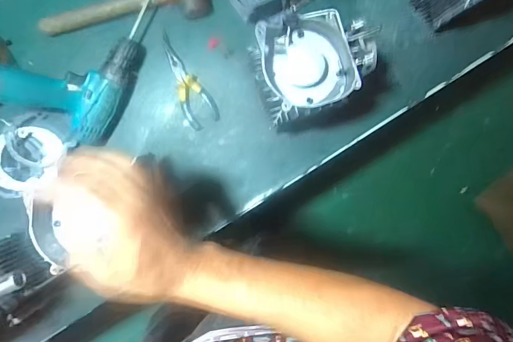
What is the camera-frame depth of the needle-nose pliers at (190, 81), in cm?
61.9
